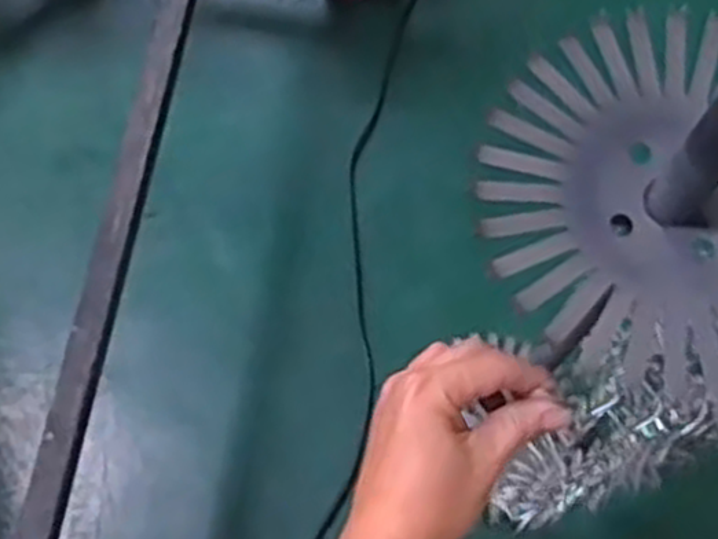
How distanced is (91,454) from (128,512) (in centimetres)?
8.0

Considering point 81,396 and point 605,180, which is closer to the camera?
point 605,180

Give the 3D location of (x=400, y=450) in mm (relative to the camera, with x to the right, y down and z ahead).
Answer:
(19, 81, 474)

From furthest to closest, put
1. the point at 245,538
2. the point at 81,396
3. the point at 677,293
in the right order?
the point at 245,538 → the point at 81,396 → the point at 677,293

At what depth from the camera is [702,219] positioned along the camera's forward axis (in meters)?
0.520

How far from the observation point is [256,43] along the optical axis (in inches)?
54.98

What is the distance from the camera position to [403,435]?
1.559ft

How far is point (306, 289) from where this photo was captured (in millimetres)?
1286

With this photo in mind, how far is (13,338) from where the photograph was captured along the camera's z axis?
1258 mm

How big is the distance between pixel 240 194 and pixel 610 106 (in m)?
0.831

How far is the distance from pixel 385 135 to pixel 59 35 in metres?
0.494

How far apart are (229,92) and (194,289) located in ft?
0.891

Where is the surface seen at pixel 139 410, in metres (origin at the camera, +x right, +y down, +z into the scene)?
(-0.260, 0.165, 1.255)

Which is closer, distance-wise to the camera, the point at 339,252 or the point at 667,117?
the point at 667,117

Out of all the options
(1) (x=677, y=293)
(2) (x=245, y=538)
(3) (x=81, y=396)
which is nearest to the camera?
(1) (x=677, y=293)

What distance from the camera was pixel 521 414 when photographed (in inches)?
19.84

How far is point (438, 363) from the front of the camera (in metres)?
0.491

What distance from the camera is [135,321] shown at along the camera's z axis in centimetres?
128.3

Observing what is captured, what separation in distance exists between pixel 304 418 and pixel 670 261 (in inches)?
31.64

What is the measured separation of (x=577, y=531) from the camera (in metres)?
1.217

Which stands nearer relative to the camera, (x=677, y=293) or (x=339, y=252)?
(x=677, y=293)

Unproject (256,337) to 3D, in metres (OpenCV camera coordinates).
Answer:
(-0.125, 0.082, 1.279)

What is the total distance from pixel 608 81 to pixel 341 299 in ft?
2.534
